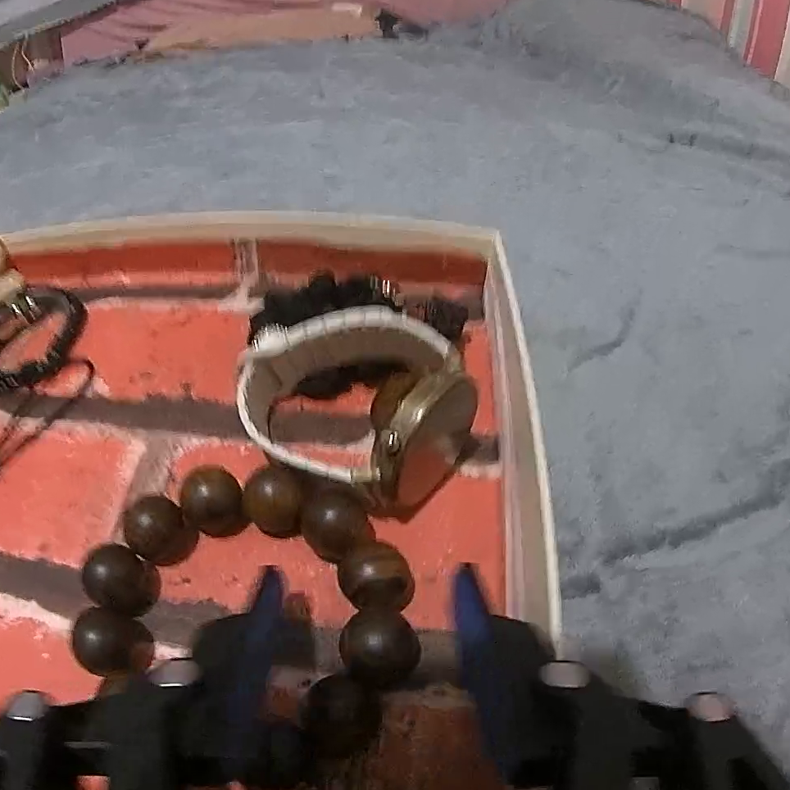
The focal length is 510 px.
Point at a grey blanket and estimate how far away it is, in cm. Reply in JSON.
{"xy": [774, 352], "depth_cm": 20.4}
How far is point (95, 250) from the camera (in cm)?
23.2
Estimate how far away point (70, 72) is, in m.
0.99
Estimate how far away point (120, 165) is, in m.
0.37
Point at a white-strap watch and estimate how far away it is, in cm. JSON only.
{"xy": [419, 445], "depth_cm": 13.6}
